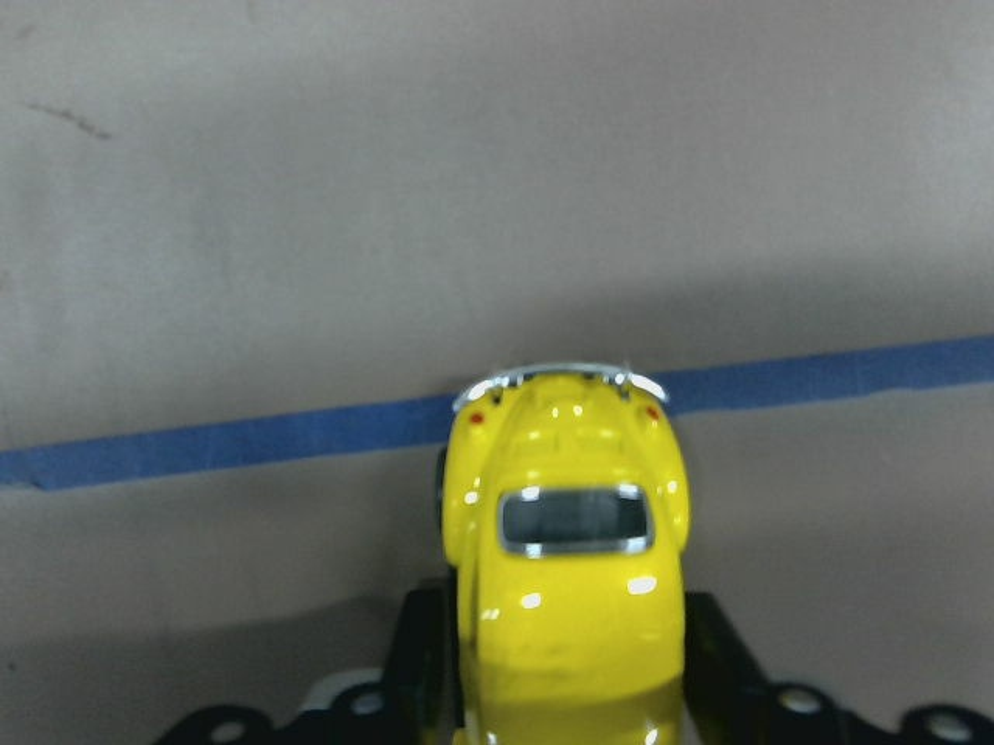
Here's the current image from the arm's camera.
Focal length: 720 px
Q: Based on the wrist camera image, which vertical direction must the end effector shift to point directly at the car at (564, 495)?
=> up
